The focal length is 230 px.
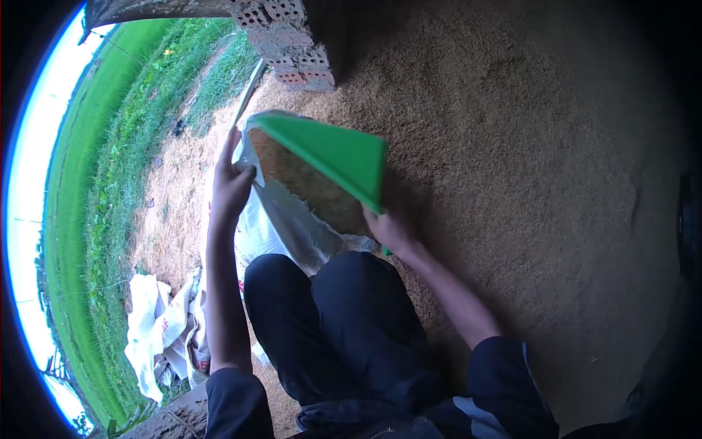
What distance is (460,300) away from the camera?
1.232ft

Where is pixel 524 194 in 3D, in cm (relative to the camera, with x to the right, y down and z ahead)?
(55.7, -9.6, 56.2)

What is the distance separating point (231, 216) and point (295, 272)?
0.466 feet

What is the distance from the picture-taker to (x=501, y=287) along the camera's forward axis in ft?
1.872

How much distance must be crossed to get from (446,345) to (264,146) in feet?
2.290

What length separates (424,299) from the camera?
606mm

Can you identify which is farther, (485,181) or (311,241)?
(485,181)

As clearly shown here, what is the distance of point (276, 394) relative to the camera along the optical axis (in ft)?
1.957

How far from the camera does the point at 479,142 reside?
0.584 m

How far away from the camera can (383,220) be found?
1.465 ft

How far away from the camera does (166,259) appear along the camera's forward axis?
3.643ft

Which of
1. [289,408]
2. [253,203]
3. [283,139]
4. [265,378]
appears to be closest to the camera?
[283,139]

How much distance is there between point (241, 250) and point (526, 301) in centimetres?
87.6

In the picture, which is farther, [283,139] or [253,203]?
[253,203]

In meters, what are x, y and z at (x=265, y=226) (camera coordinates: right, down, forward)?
(-0.192, 0.005, 0.470)

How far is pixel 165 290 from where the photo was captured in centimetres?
100.0

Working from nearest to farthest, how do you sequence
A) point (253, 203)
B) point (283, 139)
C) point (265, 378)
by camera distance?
point (283, 139) < point (253, 203) < point (265, 378)

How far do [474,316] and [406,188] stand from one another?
41.2 centimetres

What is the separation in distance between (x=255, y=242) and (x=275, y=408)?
624 mm

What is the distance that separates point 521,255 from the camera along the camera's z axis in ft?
1.850

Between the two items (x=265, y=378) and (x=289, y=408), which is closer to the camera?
(x=289, y=408)

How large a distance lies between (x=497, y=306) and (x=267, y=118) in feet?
2.527

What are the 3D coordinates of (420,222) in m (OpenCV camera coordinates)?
(0.207, -0.007, 0.659)
